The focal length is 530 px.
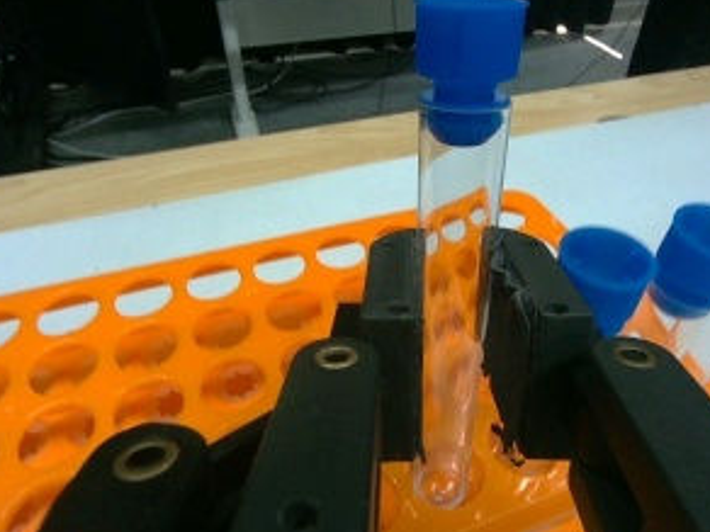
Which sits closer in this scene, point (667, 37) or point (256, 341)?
point (256, 341)

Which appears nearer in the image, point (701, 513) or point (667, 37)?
point (701, 513)

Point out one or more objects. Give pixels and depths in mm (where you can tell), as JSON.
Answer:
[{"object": "orange rack", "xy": [132, 341], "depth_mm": 170}, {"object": "clear test tube", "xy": [453, 268]}]

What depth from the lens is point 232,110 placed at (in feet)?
5.920

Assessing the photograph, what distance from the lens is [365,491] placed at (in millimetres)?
52

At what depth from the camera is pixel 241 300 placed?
17.8cm

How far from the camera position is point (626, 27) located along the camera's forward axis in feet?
7.772

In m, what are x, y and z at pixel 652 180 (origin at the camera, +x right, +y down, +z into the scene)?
(0.186, -0.053, 0.312)

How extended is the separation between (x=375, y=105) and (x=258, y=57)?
0.555m

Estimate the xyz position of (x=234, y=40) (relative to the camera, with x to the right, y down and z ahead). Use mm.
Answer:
(-331, -629, 1491)

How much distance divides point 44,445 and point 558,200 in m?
0.265

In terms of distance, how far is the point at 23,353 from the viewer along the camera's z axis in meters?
0.165

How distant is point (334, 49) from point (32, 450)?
216.3 centimetres

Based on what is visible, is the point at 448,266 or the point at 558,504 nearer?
the point at 448,266

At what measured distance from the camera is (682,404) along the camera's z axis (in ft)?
0.193

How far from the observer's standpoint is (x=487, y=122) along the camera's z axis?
0.218ft

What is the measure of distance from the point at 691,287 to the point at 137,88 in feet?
5.514

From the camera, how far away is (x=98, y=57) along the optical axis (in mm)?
1578
